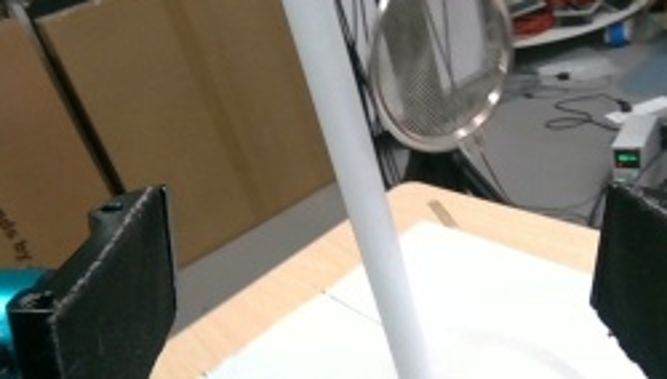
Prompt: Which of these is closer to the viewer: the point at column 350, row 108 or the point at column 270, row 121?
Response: The point at column 350, row 108

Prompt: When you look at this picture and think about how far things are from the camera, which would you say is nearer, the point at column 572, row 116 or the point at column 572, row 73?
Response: The point at column 572, row 116

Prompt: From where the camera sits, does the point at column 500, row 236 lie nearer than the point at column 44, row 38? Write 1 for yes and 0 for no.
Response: 1

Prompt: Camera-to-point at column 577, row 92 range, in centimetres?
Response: About 231 centimetres

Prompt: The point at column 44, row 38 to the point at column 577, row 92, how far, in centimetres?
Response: About 192 centimetres

